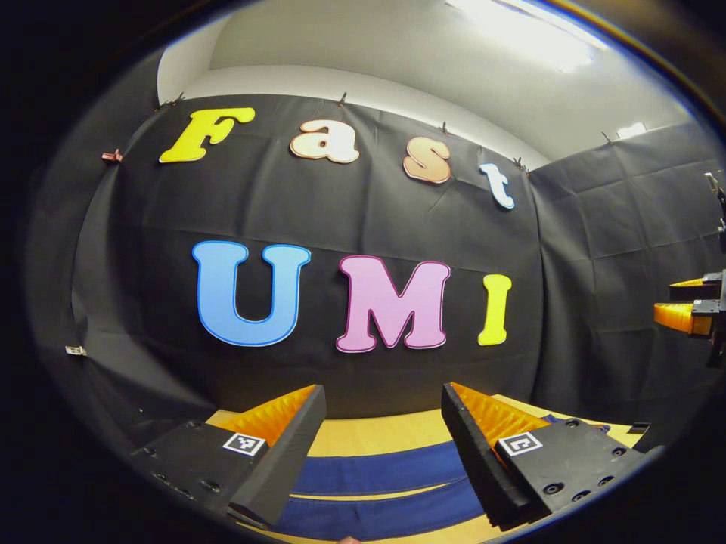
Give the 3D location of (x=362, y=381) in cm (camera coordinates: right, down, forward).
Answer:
(-0.7, 39.0, 69.1)

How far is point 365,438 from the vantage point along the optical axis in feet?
1.94

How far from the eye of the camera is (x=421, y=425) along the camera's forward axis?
0.65 m

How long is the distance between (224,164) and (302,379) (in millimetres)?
852

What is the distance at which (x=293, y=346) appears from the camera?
0.66m

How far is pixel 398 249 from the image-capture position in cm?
78.3

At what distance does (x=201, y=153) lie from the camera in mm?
652

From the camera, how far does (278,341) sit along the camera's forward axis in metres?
0.65

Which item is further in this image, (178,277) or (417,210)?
(417,210)

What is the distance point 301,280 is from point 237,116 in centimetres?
83.1

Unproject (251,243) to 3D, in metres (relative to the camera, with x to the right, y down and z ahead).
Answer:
(-0.336, -0.097, 0.667)

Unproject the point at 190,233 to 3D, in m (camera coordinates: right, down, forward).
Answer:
(-0.555, -0.140, 0.624)

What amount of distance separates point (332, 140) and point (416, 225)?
1.633ft

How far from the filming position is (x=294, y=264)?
0.68m

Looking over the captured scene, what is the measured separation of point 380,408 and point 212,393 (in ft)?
1.89

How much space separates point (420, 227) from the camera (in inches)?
32.65

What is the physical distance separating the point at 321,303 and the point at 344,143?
2.220 ft

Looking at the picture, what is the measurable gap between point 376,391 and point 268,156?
0.96 metres

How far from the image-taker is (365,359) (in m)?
0.70
